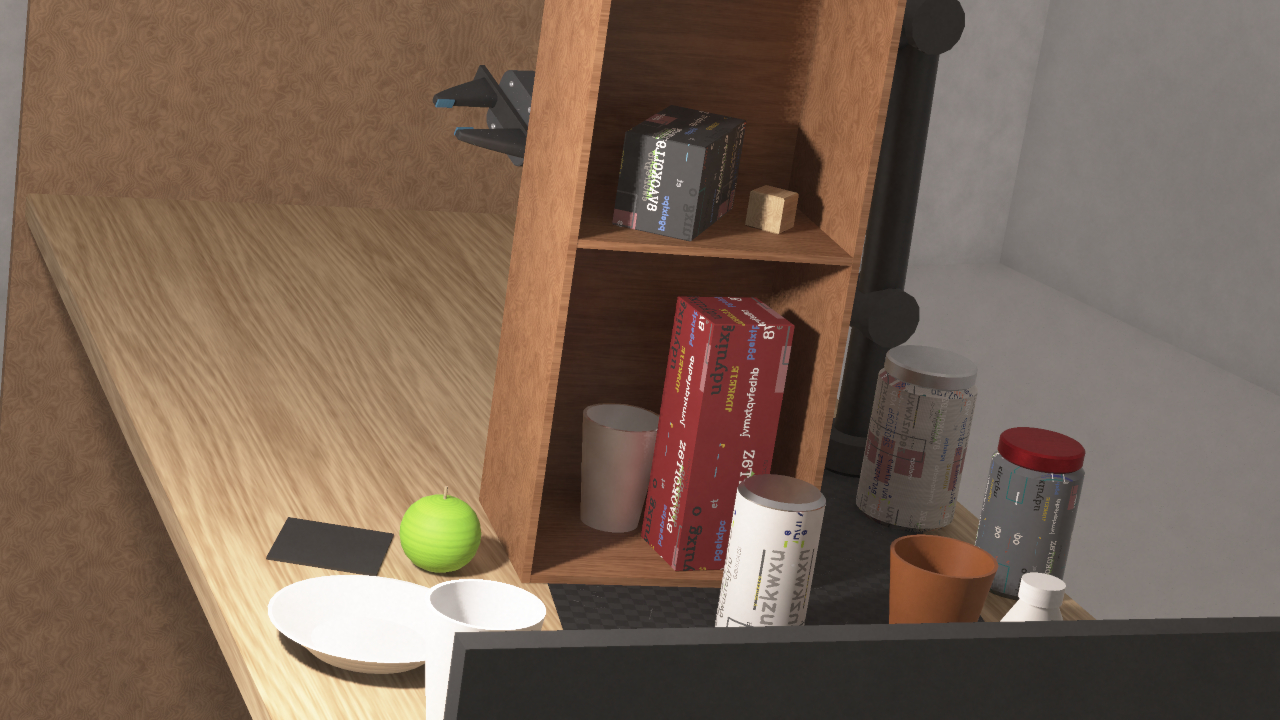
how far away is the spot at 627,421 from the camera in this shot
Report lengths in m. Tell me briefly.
Estimated at 2.11 m.
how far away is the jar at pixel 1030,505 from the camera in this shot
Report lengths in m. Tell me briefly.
Estimated at 2.05 m.
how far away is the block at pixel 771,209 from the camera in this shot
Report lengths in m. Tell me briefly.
Estimated at 1.98 m.
